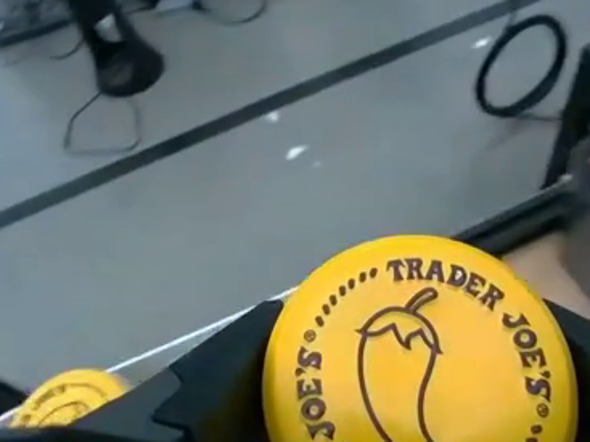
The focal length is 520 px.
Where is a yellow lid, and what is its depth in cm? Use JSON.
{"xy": [420, 380], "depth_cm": 7.6}
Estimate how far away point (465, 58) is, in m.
1.651
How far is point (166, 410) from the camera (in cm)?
6.2
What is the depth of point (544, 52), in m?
1.570
